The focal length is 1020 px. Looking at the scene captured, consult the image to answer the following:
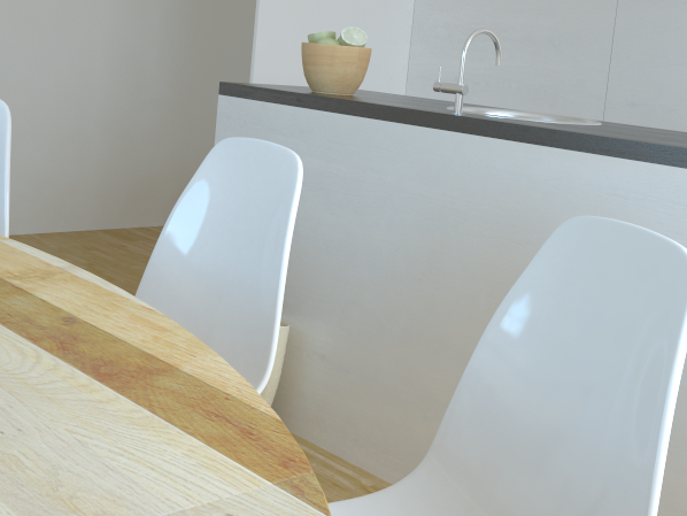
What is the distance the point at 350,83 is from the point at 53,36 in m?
2.68

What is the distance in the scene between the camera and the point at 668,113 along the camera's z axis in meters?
3.95

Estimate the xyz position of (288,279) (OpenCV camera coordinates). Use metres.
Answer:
(-0.15, 0.06, 2.89)

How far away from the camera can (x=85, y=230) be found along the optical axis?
5.40 metres

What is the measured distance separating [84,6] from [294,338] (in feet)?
9.63

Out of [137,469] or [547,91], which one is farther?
[547,91]

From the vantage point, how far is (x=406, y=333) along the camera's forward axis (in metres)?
2.58

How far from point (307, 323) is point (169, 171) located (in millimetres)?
3054

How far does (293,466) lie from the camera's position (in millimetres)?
882

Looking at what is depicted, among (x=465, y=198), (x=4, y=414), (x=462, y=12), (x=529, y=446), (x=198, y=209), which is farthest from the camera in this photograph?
(x=462, y=12)

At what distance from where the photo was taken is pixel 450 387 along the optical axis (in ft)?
8.17

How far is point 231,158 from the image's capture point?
1917 mm

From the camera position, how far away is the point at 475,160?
238 centimetres

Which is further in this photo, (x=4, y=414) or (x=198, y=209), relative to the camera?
(x=198, y=209)

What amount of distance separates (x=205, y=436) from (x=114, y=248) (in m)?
4.24

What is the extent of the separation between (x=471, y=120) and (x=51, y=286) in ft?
4.18

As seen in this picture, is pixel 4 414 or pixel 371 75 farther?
pixel 371 75

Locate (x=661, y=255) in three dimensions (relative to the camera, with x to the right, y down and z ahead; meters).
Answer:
(0.37, 0.00, 1.20)

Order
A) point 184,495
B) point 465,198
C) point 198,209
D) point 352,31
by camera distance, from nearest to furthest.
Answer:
point 184,495 < point 198,209 < point 465,198 < point 352,31

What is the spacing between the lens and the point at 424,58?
4.81m

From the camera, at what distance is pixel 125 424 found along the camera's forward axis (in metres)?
0.93

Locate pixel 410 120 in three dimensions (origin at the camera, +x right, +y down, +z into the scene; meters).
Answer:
(0.17, -0.34, 2.51)

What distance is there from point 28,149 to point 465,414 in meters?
4.11
